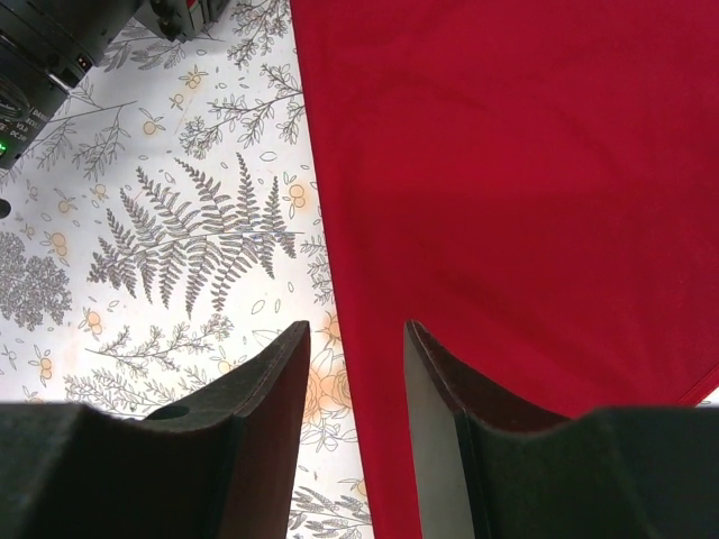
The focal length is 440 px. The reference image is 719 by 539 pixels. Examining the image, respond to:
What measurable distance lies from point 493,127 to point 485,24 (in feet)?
0.167

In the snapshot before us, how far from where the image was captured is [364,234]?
25.1 centimetres

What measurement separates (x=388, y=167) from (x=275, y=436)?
0.594 feet

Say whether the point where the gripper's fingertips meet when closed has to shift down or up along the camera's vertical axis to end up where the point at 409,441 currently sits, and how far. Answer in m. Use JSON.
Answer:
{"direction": "down", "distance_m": 0.081}

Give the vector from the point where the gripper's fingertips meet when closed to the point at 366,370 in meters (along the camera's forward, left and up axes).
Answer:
(0.114, -0.005, -0.038)

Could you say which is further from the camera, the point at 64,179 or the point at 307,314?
the point at 64,179

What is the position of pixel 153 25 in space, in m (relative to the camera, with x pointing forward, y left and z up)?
(0.234, 0.111, 0.134)

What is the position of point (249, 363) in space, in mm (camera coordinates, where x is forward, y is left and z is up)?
(104, 26, -21)

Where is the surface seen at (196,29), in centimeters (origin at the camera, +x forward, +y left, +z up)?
(23.7, 8.9, 13.3)

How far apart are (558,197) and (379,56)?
0.120m

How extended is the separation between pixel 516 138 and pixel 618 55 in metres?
0.058

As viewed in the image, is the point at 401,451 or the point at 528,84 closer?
the point at 528,84

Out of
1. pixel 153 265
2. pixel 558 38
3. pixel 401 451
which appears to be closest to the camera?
pixel 558 38

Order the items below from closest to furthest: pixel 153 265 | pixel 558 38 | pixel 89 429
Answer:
pixel 89 429 < pixel 558 38 < pixel 153 265

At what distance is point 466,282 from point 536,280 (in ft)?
0.118

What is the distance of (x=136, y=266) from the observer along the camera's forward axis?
0.964 feet

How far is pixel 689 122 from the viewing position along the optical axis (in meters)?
0.205

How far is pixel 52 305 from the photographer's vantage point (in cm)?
31.6

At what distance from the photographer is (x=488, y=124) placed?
0.745 feet

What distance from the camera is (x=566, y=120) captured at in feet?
0.715

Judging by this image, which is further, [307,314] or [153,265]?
[153,265]

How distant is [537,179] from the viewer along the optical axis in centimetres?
22.5

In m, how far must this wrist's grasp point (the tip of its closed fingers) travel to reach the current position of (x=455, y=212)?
0.116

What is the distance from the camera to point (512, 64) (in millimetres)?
220

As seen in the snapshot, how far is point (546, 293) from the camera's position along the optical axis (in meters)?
0.233

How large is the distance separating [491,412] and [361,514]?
9.72 inches

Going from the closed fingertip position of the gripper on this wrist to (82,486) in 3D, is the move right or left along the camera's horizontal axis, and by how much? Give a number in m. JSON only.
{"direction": "left", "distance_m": 0.020}
